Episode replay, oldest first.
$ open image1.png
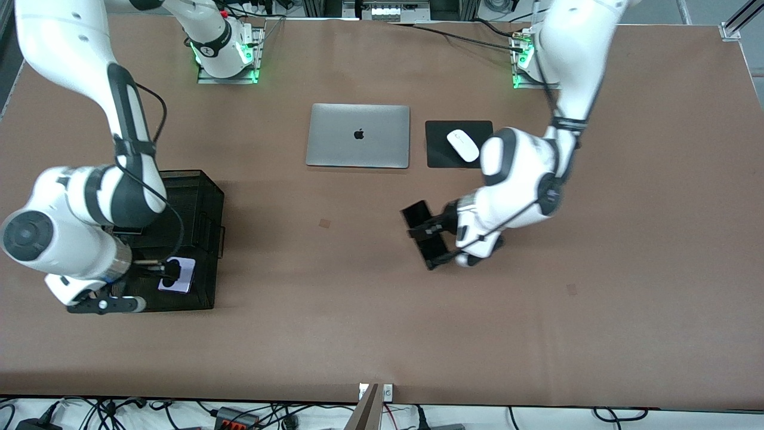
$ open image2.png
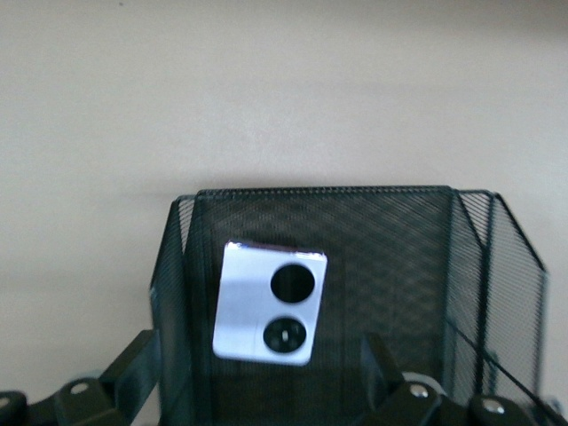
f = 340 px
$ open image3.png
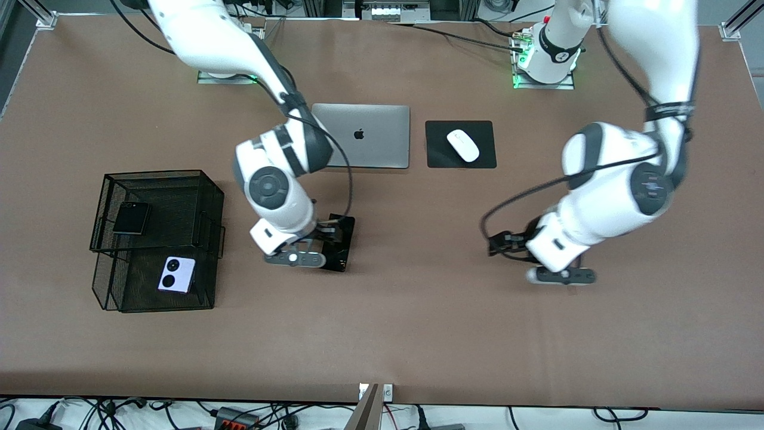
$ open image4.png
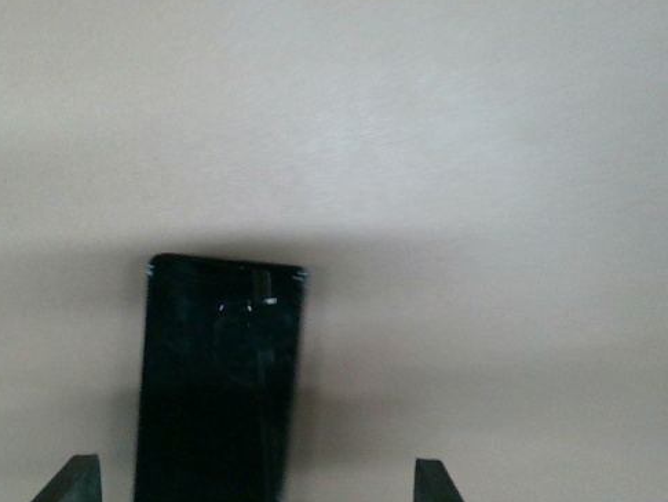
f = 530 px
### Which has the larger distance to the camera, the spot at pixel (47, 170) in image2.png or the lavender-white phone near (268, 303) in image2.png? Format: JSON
{"estimate": "spot at pixel (47, 170) in image2.png"}

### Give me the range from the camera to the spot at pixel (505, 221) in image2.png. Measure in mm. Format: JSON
{"estimate_mm": 250}

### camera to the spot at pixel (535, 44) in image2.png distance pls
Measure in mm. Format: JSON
{"estimate_mm": 319}

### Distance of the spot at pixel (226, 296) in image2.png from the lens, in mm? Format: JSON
{"estimate_mm": 245}

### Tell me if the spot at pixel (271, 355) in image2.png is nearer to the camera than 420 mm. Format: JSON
{"estimate": true}

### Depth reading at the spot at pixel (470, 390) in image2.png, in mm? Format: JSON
{"estimate_mm": 303}

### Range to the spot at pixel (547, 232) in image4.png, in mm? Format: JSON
{"estimate_mm": 251}

